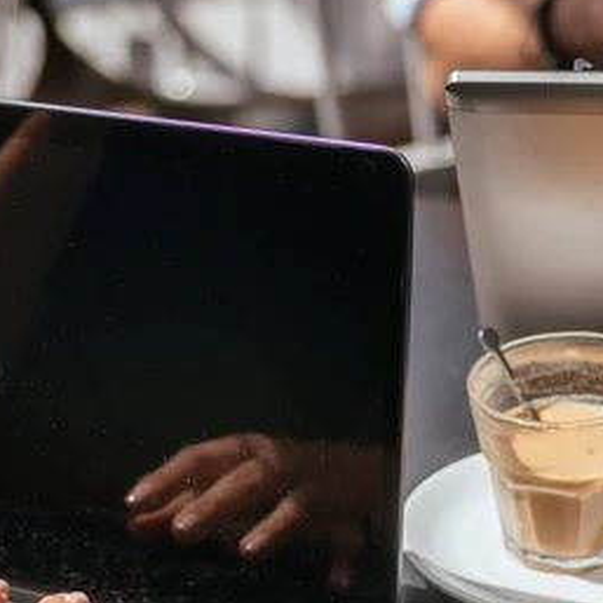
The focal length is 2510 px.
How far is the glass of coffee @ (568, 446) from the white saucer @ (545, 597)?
0.066 meters
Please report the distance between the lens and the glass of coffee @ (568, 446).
1.039 meters
